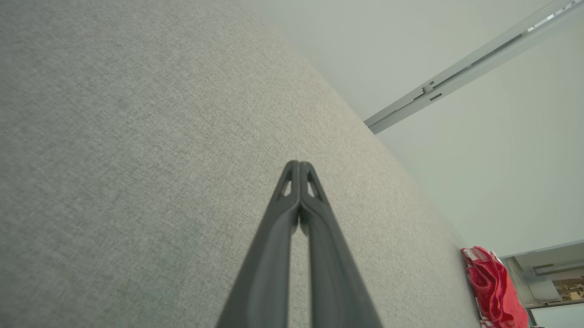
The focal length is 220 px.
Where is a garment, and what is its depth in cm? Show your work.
Location: (492, 287)
Edges: (474, 293), (512, 283)
Size in pixels = √((512 − 474)² + (293 − 283)²) = 39 px
Actual size ≈ 7.1 cm
Distance = focal length × actual size / size in pixels = 220 × 7.1 / 39 = 40.1 cm
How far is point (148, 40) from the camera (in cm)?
17.3
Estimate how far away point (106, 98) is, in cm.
13.4
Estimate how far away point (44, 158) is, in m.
0.105
